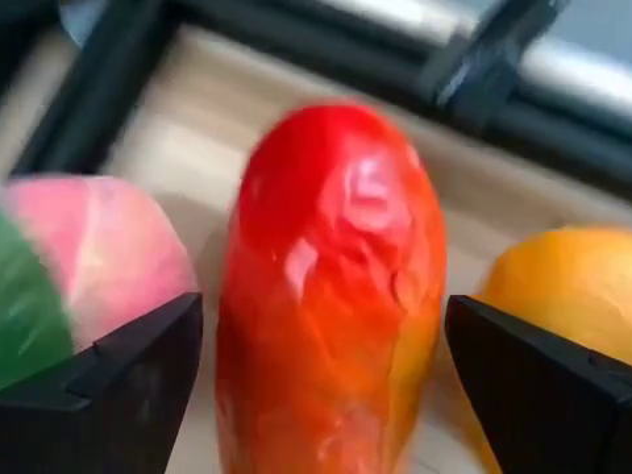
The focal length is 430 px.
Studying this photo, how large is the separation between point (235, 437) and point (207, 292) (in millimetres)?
51

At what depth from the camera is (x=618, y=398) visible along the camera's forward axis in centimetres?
6.0

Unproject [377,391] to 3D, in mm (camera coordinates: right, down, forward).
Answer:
(14, 35, 97)

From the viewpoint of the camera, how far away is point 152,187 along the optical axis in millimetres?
151

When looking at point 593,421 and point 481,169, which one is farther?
point 481,169

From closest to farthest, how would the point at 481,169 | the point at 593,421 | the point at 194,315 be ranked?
the point at 593,421, the point at 194,315, the point at 481,169

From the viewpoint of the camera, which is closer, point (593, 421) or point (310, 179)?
point (593, 421)

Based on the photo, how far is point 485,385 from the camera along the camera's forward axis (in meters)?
0.089

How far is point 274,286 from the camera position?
0.331 ft

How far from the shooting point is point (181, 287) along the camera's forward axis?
0.350 feet

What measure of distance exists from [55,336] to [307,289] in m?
0.055

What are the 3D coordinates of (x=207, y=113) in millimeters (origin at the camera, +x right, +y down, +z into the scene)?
(-40, -45, 155)

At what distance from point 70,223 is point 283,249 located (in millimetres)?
50

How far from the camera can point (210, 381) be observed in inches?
5.49

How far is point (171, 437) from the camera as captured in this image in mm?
83

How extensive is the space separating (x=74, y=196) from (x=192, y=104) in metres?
0.070

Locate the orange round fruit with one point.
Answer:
(608, 316)

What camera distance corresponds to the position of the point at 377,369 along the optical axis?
9.7cm
